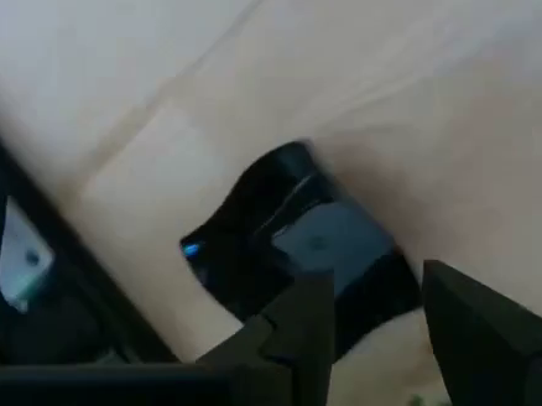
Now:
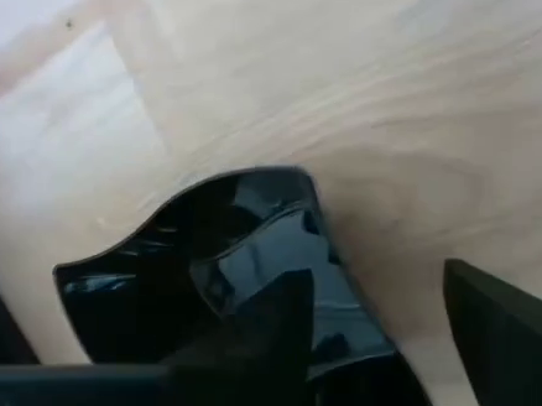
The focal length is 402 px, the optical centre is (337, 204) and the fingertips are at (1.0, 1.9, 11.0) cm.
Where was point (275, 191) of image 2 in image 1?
[299, 161]
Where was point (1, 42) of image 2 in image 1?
[104, 131]
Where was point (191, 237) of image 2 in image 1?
[253, 205]
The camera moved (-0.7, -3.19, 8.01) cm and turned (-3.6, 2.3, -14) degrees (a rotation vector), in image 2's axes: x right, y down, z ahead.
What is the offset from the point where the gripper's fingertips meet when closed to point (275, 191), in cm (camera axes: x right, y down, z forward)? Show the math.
In image 1: (299, 161)
Lens distortion: small
Without the rotation = (299, 161) rotated by (3.6, -2.3, 14) degrees = (297, 125)
Disparity in y = 125 − 191 = -66 px
Pixels from centre = 125 − 204 = -79 px
Depth = (focal length × move down − pixels from centre × move ahead) / disparity = (402 × (-3.19) − (-79) × 8.01) / (-66) = (-1282.38 − (-632.79)) / (-66) = -649.59 / (-66) = 9.8 cm
Right of the camera = (x − centre x) × depth / focal length = (275 − 337) × 9.8 / 402 = -1.5 cm
Down from the camera = (y − centre y) × depth / focal length = (191 − 204) × 9.8 / 402 = -0.3 cm
From the fingertips = (right, down, depth) − fingertips = (-1.5, -0.3, 9.8) − (1.0, 1.9, 11.0) = (-2.5, -2.2, -1.2) cm
Between the fingers? no
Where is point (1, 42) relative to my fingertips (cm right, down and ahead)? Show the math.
In image 1: (104, 131)
Lens distortion: small
Without the rotation = (104, 131) rotated by (3.6, -2.3, 14) degrees = (107, 44)
Disparity in x = 107 − 1 = 106 px
Pixels from centre = 107 − 337 = -230 px
Depth = (focal length × move right − pixels from centre × move ahead) / disparity = (402 × (-0.7) − (-230) × 8.01) / 106 = (-281.4 − (-1842.3)) / 106 = 1560.9 / 106 = 14.7 cm
Right of the camera = (x − centre x) × depth / focal length = (1 − 337) × 14.7 / 402 = -12.3 cm
Down from the camera = (y − centre y) × depth / focal length = (42 − 204) × 14.7 / 402 = -5.9 cm
From the fingertips = (right, down, depth) − fingertips = (-12.3, -5.9, 14.7) − (1.0, 1.9, 11.0) = (-13.3, -7.8, 3.7) cm
Between the fingers? no
